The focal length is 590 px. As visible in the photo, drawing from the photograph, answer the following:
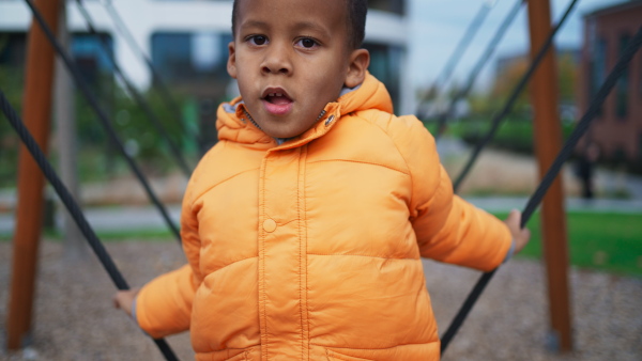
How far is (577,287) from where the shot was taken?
4848 mm

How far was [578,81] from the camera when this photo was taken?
12977mm

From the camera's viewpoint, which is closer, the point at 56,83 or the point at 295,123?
the point at 295,123

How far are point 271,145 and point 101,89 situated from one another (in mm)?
12228

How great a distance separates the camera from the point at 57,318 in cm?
405

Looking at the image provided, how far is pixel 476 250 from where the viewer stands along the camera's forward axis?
5.07 ft

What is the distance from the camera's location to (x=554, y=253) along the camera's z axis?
128 inches

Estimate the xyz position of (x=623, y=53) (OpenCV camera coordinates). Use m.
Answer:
(0.79, -0.33, 1.54)

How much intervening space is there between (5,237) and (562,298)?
6.23 m

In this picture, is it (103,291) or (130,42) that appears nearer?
(130,42)

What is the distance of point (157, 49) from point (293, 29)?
62.0ft

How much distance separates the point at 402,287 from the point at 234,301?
360mm

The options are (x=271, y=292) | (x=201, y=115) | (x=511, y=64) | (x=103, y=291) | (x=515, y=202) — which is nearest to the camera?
(x=271, y=292)

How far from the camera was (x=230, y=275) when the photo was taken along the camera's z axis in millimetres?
1268

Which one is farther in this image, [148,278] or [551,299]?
[148,278]

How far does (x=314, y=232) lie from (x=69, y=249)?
4.82 meters

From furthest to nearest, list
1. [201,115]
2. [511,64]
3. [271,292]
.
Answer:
[511,64] → [201,115] → [271,292]

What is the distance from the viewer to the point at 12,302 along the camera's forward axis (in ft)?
11.0

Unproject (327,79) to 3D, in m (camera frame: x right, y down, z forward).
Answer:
(0.01, -0.22, 1.26)

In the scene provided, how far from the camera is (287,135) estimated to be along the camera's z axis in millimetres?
1251

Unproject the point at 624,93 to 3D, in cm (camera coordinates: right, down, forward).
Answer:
(619, -178, 1205)

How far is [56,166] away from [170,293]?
30.8 ft

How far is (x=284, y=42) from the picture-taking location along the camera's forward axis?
1.22 meters
